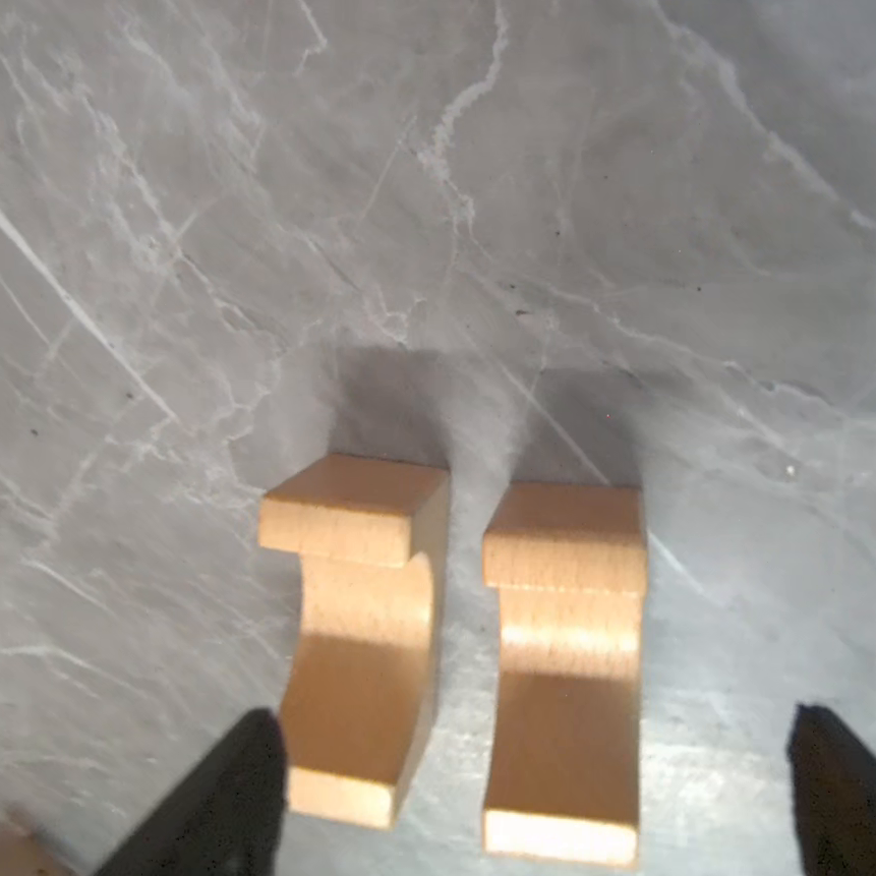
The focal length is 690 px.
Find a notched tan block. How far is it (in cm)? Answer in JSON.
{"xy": [568, 534], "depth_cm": 12.2}
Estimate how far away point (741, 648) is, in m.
0.148
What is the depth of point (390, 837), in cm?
16.4
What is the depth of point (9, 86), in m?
0.157
